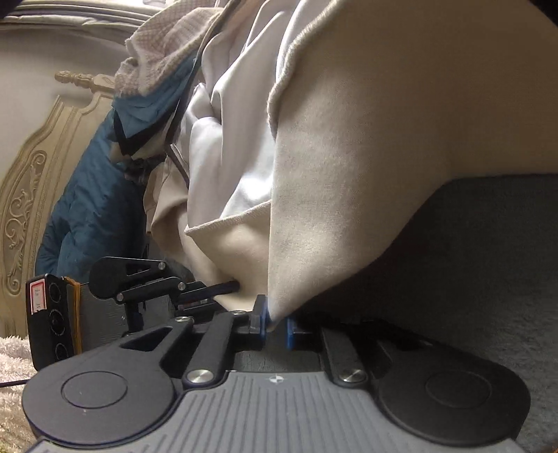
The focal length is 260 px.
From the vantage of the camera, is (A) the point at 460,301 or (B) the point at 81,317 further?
(B) the point at 81,317

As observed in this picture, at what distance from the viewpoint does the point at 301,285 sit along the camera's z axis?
9.4 cm

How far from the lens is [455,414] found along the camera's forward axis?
3.8 centimetres

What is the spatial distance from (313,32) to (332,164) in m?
0.047

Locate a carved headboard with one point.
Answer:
(27, 209)

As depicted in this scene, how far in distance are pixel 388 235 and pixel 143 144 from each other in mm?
547

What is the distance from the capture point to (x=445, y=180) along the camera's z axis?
0.077 m

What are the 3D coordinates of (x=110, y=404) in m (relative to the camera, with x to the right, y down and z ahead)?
(-0.038, 0.038, 0.042)

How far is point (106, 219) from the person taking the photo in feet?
2.116

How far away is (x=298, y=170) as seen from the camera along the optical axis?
0.092m

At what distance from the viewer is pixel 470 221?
7.9 centimetres

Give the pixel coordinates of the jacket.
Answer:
(366, 139)

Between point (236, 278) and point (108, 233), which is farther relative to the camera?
point (108, 233)

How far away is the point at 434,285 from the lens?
0.290 feet

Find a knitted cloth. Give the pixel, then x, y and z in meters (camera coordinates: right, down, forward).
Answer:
(157, 52), at (-0.279, -0.438, 0.444)

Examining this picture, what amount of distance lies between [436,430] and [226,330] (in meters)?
0.068

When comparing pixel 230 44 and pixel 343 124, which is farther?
pixel 230 44

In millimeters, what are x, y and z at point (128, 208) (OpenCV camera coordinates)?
(-436, -92, 680)

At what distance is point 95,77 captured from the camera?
1.050m

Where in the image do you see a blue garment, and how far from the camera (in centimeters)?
(87, 209), 64.7 centimeters

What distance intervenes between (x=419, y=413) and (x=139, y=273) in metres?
0.231
